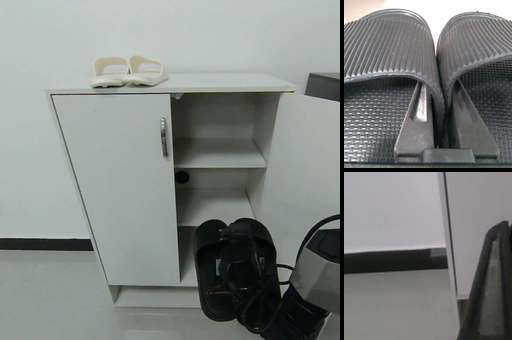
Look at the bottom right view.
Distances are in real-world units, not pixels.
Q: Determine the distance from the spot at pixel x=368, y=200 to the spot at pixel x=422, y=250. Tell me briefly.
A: Estimated: 21.2 centimeters.
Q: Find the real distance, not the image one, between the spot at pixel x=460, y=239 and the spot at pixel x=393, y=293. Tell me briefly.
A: Around 39.5 centimeters, point to point.
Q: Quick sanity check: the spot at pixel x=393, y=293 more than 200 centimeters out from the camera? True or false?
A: False.
